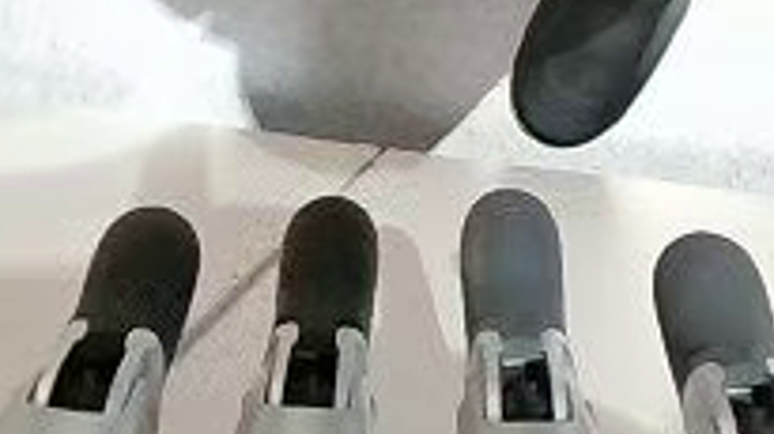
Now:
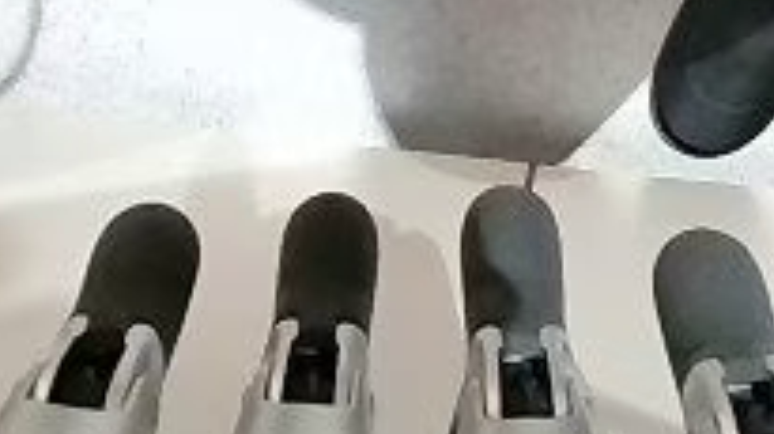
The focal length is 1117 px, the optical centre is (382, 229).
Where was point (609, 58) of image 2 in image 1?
[471, 49]
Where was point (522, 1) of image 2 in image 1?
out of view
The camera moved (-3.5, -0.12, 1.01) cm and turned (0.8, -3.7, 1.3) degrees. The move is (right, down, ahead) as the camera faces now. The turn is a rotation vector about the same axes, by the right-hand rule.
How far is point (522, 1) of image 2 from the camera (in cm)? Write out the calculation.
In image 1: out of view, so can't triangulate
Depth ≈ 56.8 cm
